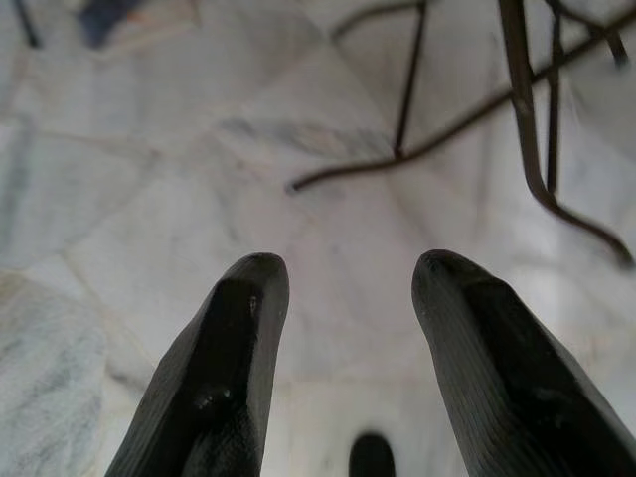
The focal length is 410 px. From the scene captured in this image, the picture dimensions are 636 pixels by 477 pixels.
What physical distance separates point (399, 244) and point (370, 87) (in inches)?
14.31

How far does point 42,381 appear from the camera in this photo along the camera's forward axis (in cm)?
71.4

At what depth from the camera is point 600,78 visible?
2.868 feet

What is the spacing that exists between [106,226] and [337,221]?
47.5 cm

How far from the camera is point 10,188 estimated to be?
0.871 m

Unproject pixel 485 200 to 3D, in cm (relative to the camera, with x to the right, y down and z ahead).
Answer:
(32.4, -7.9, 80.5)

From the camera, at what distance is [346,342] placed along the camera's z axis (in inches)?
27.43

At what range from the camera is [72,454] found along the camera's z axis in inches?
26.25

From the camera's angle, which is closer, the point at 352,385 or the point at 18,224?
the point at 352,385

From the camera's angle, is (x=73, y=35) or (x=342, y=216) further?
(x=73, y=35)

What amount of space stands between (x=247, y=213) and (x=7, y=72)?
71.4cm

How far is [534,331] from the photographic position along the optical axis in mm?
64

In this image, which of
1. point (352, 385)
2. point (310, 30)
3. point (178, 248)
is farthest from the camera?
point (310, 30)

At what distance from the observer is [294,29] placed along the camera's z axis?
951mm

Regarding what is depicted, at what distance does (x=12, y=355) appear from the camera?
0.738 m

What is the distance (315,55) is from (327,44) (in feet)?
0.134

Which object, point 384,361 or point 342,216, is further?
point 342,216

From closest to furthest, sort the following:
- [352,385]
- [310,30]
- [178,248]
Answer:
[352,385], [178,248], [310,30]

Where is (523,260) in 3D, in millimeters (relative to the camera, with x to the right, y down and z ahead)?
(372, 39, 750)

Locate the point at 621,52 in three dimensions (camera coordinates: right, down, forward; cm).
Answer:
(65.9, -41.5, 89.0)

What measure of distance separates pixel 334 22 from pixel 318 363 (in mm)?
767

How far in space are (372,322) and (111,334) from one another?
47.6 cm

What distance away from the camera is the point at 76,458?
26.16 inches
